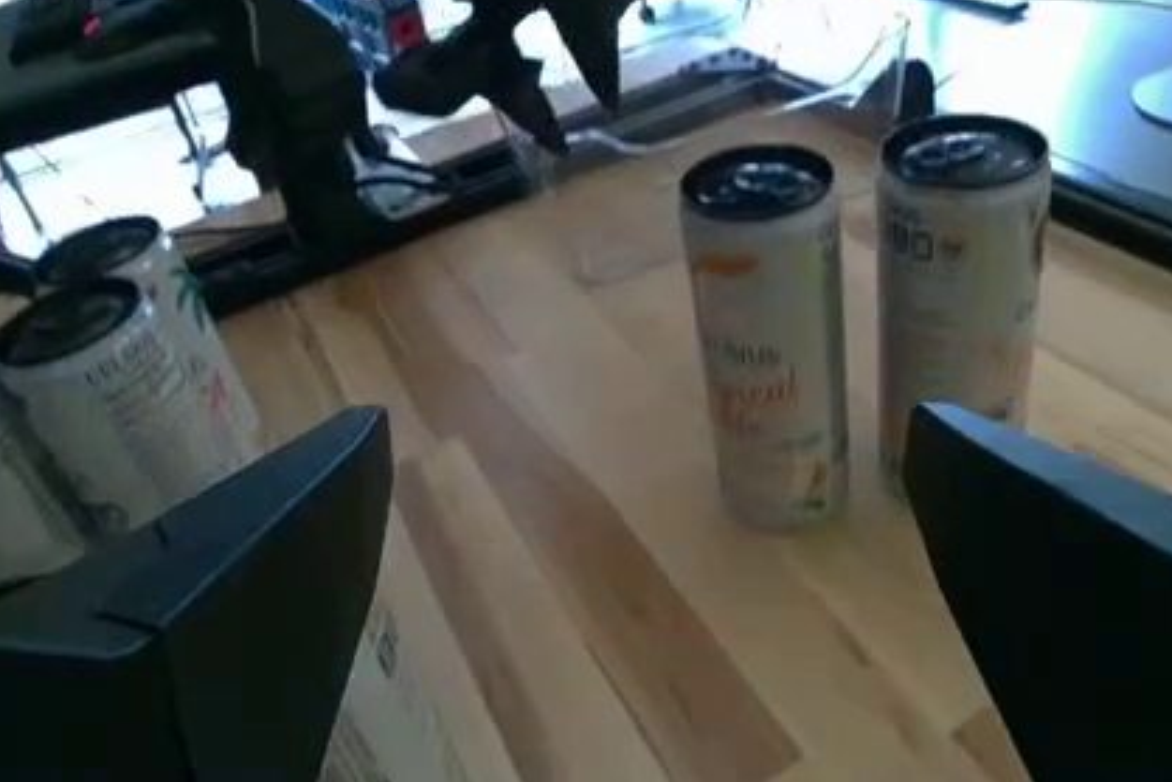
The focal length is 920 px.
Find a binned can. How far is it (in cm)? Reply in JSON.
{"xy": [965, 161], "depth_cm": 31.2}
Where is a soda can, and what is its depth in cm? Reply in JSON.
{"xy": [122, 246], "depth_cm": 38.1}
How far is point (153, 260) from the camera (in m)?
0.38
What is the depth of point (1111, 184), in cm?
52.2
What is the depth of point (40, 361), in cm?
31.7
